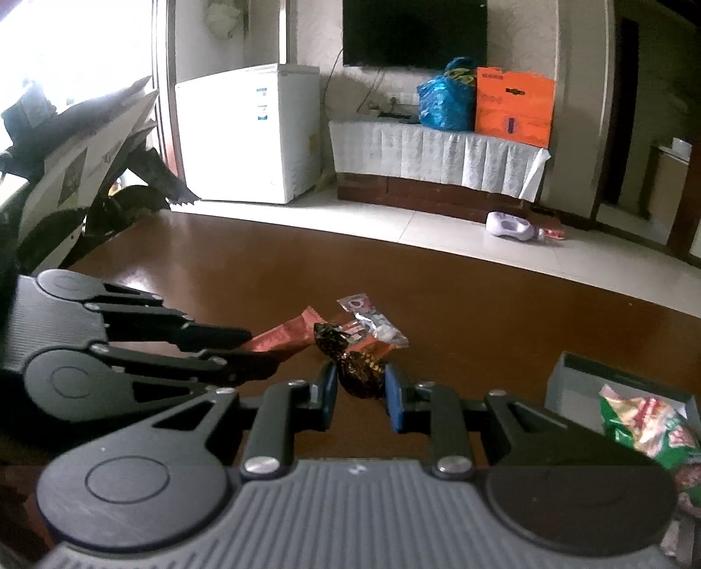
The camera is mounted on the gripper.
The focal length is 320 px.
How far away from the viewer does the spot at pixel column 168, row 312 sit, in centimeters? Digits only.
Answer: 17.3
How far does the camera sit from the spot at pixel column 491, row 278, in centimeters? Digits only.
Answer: 41.4
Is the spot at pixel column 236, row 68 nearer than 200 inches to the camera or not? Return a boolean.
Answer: True
